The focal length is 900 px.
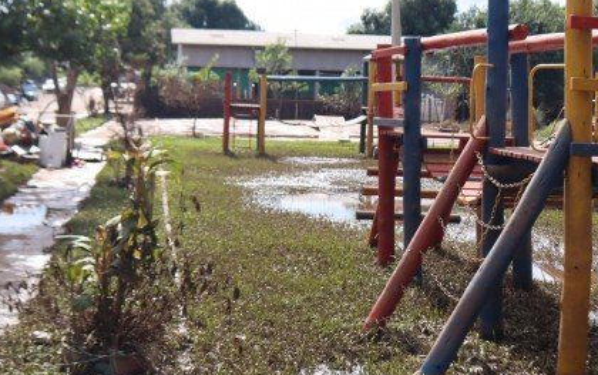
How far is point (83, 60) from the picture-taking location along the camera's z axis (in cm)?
1586

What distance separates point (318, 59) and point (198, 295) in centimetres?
4942

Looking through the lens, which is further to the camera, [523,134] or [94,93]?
[94,93]

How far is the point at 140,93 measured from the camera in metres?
41.8

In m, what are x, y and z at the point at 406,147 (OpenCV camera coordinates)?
(0.94, -0.35, 7.85)

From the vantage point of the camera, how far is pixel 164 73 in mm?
45245

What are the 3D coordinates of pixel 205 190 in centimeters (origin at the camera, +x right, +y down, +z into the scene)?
(-156, 4, 1502)

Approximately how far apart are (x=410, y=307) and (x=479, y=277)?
1760 mm

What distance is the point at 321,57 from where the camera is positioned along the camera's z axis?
2199 inches

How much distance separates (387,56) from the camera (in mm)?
9385

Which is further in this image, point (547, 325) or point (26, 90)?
point (26, 90)

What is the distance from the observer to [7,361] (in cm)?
590

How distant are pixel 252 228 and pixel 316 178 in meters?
7.51

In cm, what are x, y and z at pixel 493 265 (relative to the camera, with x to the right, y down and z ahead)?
(115, 46, 533)

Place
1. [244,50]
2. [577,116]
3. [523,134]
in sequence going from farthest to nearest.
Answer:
[244,50], [523,134], [577,116]

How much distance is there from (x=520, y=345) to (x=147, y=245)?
8.52 feet

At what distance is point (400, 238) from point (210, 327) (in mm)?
4467

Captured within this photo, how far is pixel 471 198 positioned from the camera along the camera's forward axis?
7.77m

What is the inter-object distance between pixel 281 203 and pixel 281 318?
7.19m

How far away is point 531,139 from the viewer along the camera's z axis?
23.3 feet

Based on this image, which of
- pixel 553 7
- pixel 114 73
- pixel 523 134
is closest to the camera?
pixel 523 134

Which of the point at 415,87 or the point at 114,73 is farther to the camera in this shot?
the point at 114,73

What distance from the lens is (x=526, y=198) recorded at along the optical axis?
5244mm
